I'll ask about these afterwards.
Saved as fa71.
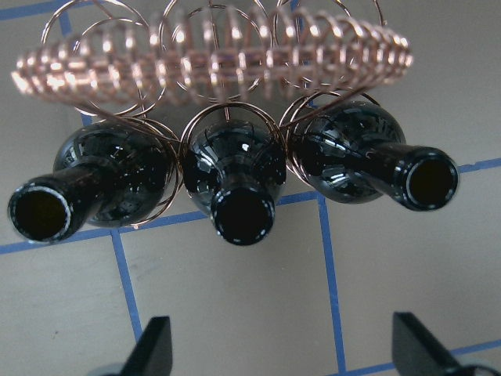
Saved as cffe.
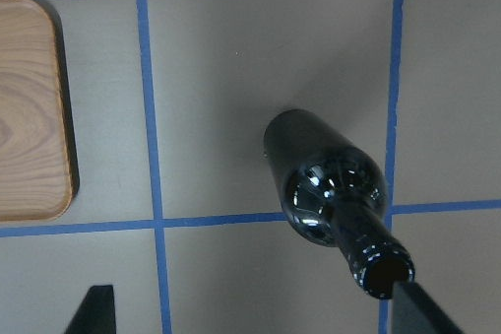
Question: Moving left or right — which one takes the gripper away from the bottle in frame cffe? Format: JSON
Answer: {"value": "left"}

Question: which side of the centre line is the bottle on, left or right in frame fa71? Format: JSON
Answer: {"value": "left"}

